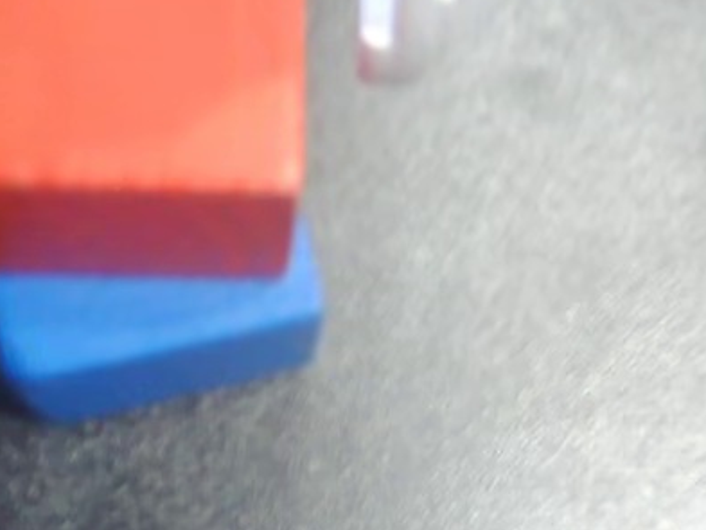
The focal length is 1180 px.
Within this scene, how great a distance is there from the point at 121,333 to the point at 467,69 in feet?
0.212

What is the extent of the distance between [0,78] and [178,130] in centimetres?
1.4

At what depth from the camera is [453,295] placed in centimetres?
15.0

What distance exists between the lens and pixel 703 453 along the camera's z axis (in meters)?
0.147

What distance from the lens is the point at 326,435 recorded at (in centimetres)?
14.5

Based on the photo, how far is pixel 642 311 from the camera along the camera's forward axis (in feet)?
0.494

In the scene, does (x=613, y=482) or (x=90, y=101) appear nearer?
(x=90, y=101)

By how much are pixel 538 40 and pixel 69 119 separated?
85 millimetres

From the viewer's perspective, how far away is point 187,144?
91 mm

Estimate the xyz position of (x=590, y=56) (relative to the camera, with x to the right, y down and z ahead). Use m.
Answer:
(0.032, -0.028, 0.158)

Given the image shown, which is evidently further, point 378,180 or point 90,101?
point 378,180

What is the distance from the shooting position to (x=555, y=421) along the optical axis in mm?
147

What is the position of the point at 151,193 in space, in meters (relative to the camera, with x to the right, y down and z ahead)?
(-0.016, -0.006, 0.091)

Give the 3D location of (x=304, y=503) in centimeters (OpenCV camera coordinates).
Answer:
(-0.6, 2.9, 14.3)

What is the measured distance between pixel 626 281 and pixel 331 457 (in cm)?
4.4

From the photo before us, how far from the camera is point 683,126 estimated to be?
156mm

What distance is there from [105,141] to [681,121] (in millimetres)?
92

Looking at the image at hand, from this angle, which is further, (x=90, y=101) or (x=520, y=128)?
(x=520, y=128)

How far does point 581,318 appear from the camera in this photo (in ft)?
0.492

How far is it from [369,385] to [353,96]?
0.038 meters

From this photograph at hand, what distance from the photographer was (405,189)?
0.153 meters
